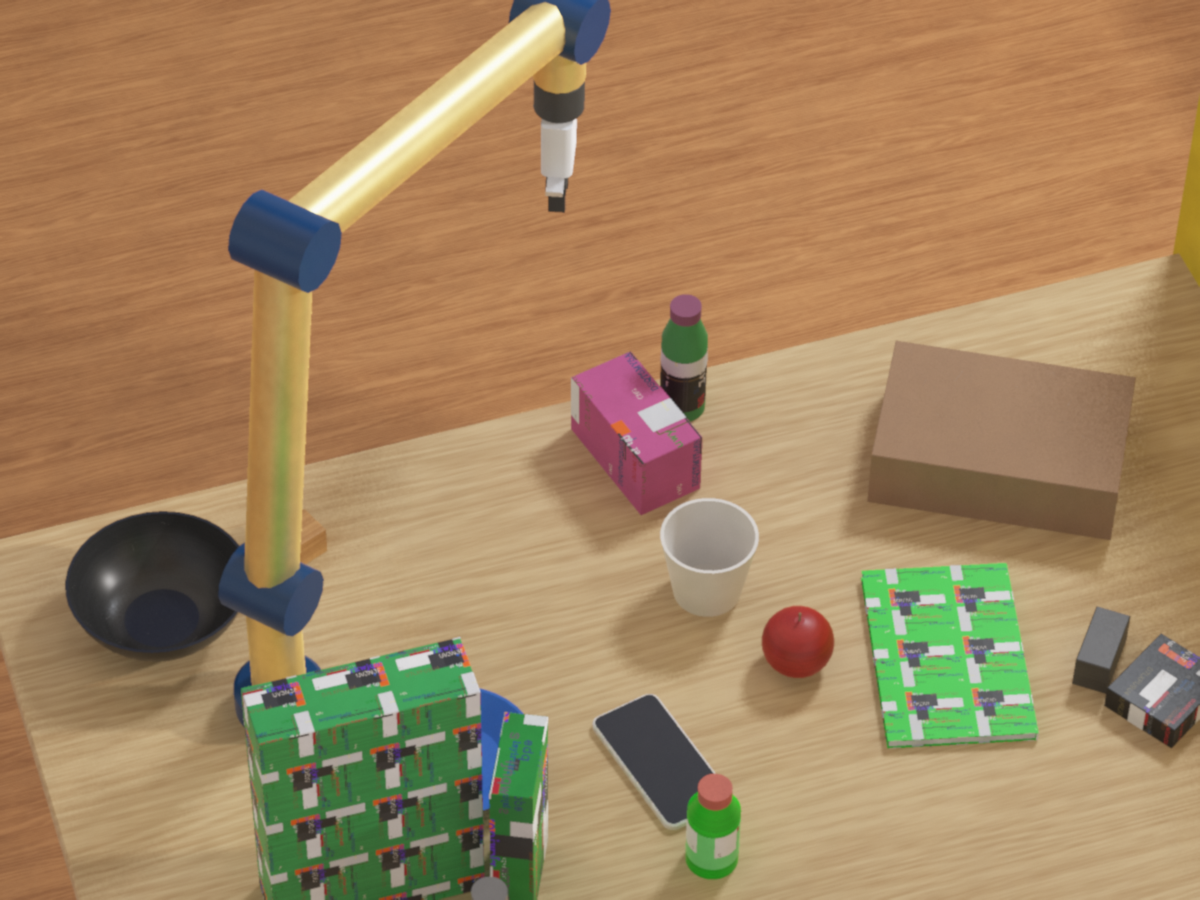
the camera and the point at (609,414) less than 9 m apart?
yes
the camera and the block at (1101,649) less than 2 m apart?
no
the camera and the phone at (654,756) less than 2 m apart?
no
